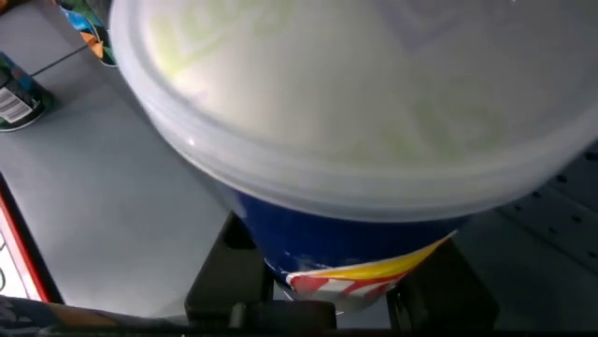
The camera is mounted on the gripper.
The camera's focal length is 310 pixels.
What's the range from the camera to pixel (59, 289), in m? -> 0.240
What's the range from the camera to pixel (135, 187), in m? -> 0.285
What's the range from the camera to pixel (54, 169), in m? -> 0.303
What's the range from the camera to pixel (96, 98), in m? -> 0.356
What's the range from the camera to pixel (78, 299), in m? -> 0.234
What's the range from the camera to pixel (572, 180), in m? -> 0.188
